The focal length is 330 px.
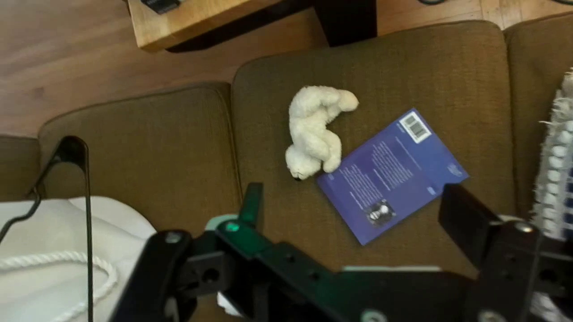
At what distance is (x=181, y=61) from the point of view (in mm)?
1354

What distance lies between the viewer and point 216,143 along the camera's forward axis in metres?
0.723

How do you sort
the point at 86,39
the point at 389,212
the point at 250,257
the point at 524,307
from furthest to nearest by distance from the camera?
the point at 86,39 → the point at 389,212 → the point at 250,257 → the point at 524,307

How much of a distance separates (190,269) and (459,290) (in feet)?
0.264

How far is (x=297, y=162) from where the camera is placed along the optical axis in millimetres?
623

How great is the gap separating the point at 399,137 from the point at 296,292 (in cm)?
57.5

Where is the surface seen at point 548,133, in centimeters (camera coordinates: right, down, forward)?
(41.1, -4.6, 52.1)

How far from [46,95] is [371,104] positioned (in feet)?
5.409

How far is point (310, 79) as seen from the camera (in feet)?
2.211

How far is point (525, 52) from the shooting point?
22.53 inches

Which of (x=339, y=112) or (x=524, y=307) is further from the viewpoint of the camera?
(x=339, y=112)

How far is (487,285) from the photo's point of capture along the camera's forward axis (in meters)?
0.081

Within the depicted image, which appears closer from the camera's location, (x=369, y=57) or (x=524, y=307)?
(x=524, y=307)

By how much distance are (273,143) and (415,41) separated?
33.8 centimetres

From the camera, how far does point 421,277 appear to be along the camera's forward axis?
0.308ft

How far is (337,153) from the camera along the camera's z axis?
624 mm

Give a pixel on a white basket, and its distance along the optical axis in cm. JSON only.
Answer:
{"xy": [44, 251], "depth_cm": 53.6}

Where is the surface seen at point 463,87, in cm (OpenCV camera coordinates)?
(31.3, -13.4, 59.1)
